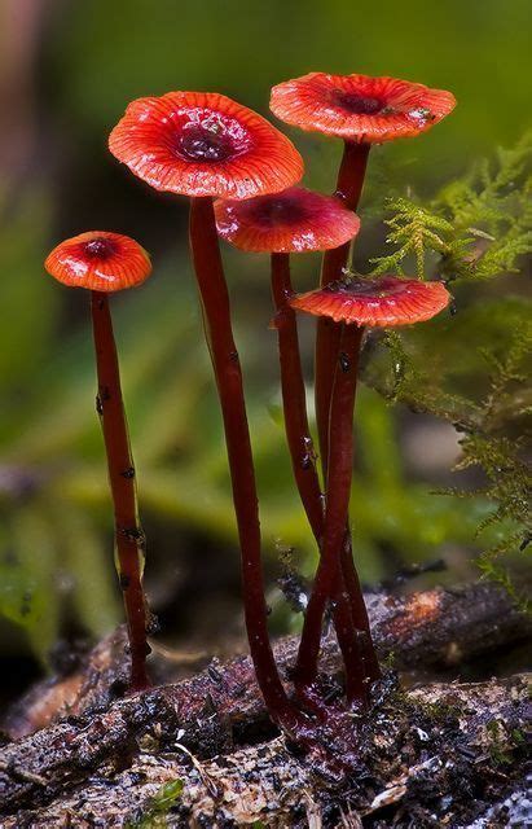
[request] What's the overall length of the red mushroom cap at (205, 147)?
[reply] roughly 1.2 cm
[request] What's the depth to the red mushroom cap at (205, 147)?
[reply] roughly 8.2 cm
